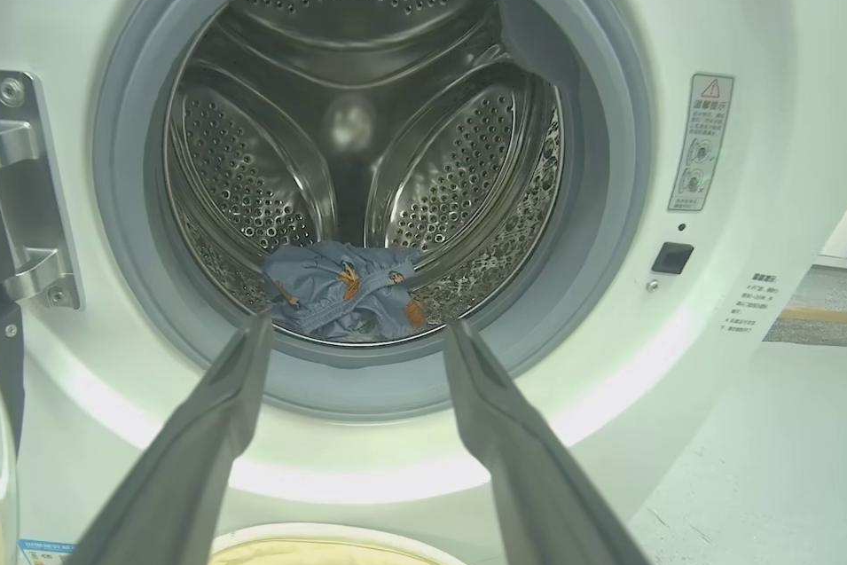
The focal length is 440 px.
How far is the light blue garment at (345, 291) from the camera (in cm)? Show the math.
Real size ≈ 14.6 cm
Edges: (270, 291), (408, 291)
Size in pixels = 408 - 270 = 138 px
Distance from the camera = focal length · real size / size in pixels = 440 · 14.6 / 138 = 46.6 cm
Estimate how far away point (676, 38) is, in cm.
22.1
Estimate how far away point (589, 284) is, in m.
0.298
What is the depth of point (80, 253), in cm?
26.8
